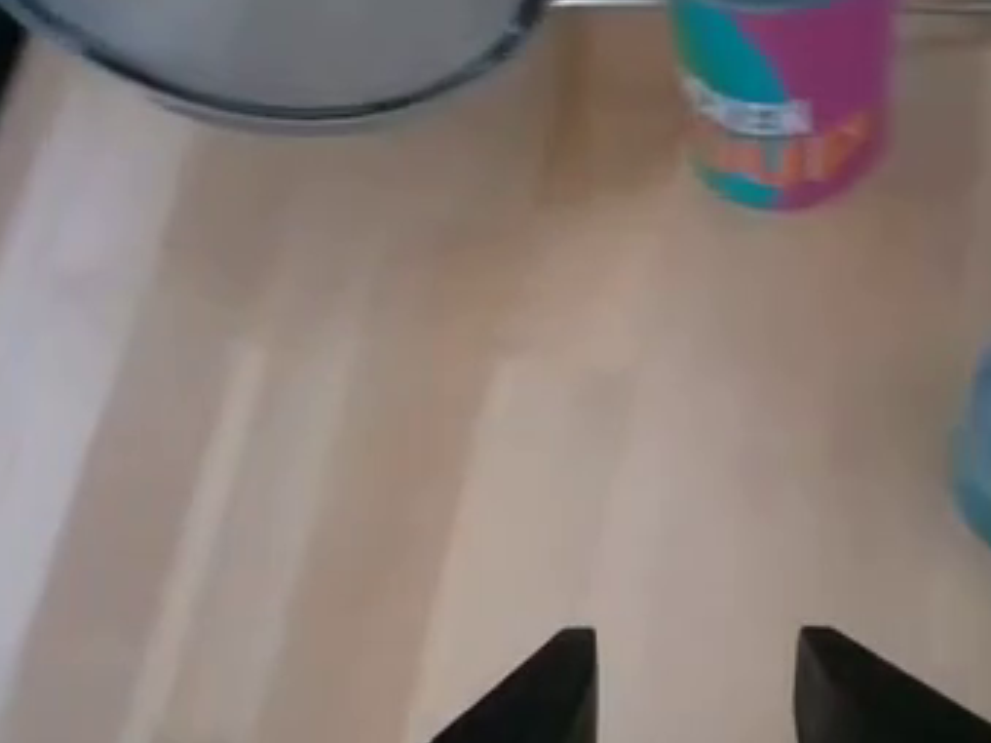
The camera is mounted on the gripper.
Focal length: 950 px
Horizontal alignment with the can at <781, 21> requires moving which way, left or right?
right
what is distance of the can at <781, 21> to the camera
22.3 centimeters
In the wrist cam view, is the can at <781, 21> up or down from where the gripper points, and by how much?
up 8.5 centimeters
